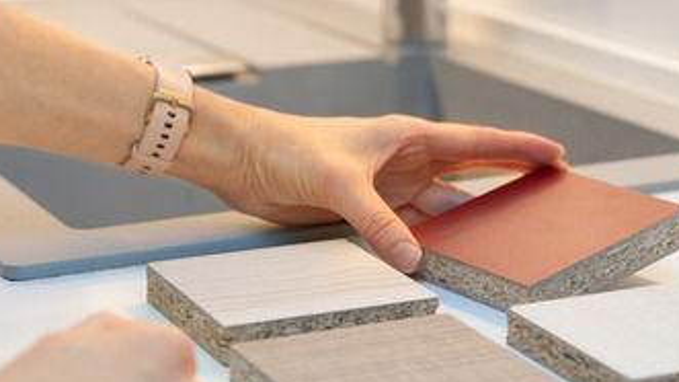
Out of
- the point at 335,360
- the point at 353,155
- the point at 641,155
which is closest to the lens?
the point at 335,360

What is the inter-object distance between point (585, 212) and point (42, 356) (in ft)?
1.40

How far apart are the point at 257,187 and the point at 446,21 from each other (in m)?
0.69

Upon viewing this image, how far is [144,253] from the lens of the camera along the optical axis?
103cm

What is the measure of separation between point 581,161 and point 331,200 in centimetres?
34

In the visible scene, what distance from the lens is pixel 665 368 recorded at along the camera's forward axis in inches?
31.0

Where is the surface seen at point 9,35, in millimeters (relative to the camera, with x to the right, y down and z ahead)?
(-214, -100, 1044)

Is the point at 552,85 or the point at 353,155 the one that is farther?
the point at 552,85

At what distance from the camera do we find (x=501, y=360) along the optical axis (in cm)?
80

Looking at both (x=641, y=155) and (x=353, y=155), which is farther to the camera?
(x=641, y=155)

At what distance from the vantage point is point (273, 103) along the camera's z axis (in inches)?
59.8

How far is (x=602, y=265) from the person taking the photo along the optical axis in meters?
0.95

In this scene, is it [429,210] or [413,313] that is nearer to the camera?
[413,313]

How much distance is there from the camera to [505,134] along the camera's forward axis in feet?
3.56

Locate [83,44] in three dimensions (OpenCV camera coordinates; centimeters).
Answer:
(-17, -10, 108)

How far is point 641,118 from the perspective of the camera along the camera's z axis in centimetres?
139

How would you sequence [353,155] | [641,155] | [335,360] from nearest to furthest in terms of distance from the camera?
[335,360]
[353,155]
[641,155]

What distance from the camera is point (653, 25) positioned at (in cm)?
152

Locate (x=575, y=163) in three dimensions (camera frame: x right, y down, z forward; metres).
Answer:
(0.19, -0.02, 1.29)

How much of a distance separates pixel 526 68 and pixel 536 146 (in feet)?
1.78

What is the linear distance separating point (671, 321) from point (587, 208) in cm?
17

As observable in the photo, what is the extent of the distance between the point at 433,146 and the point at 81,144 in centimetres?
24

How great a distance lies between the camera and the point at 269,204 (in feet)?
3.56
